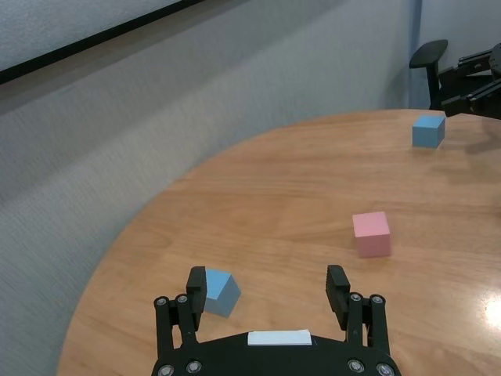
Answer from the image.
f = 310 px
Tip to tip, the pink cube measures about 1.6 inches.
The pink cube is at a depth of 11.2 inches.
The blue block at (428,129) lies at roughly 15.0 inches from the camera.
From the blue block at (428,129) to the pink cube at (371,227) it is 7.3 inches.
